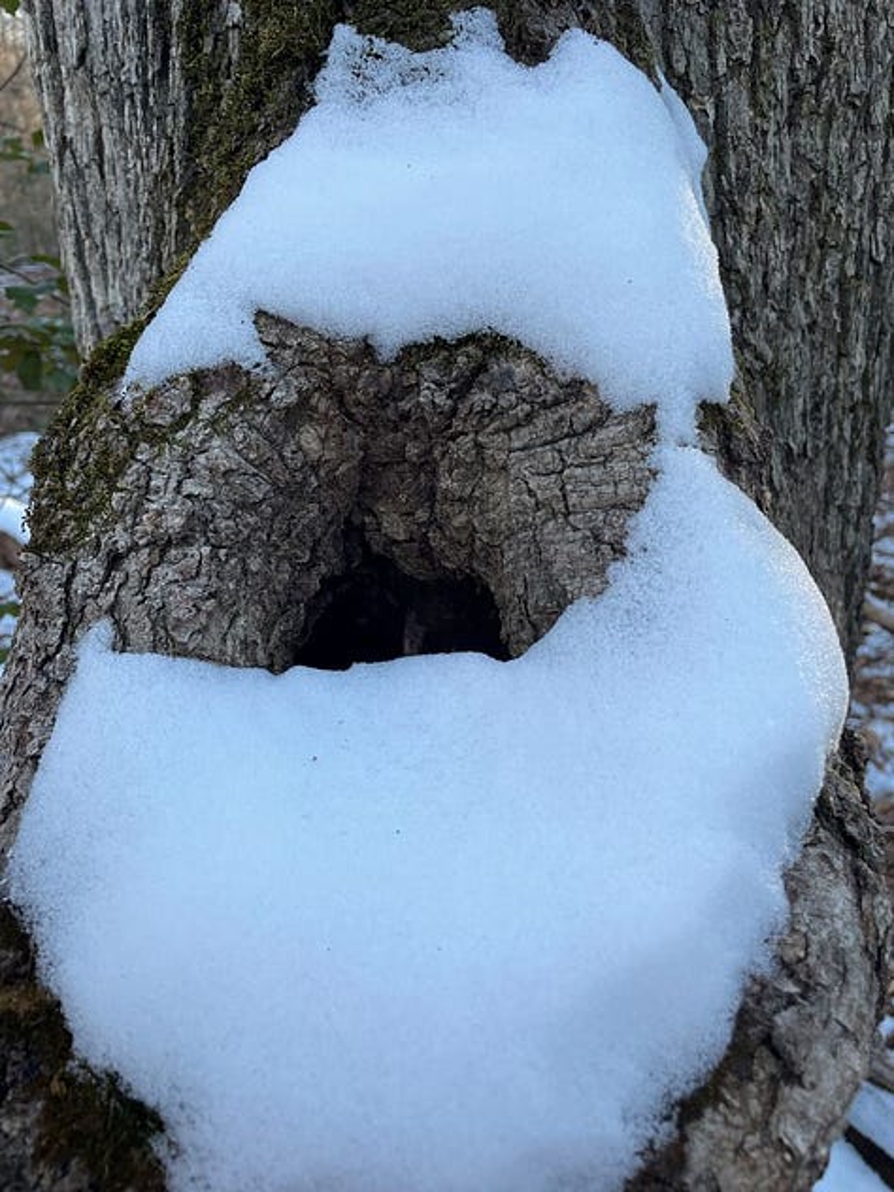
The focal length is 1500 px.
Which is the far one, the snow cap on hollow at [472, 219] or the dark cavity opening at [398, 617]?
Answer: dark cavity opening
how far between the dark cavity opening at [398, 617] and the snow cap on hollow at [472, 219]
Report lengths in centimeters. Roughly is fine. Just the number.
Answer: 22
